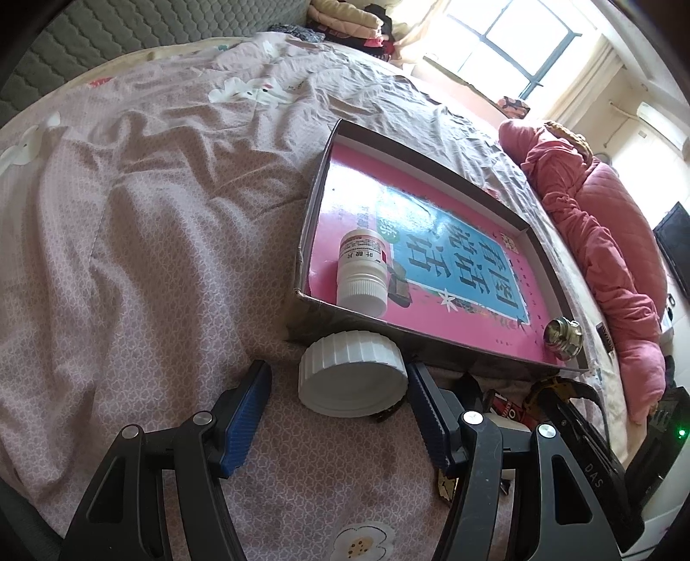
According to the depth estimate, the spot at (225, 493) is 76 millimetres from the camera.
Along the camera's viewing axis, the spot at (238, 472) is 83 millimetres out.
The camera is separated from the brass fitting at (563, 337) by 184 millimetres.
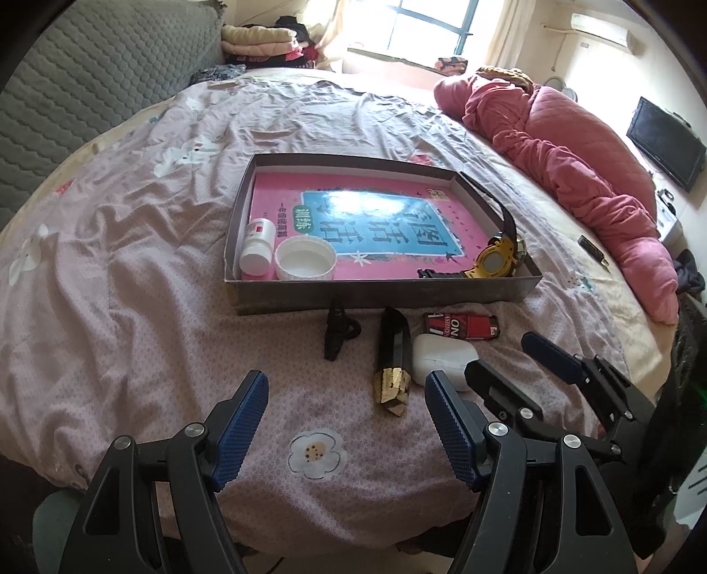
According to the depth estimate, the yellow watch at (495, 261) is 239 millimetres from the camera.
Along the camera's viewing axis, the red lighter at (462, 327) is 222 millimetres out.
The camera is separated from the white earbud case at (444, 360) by 185 millimetres.
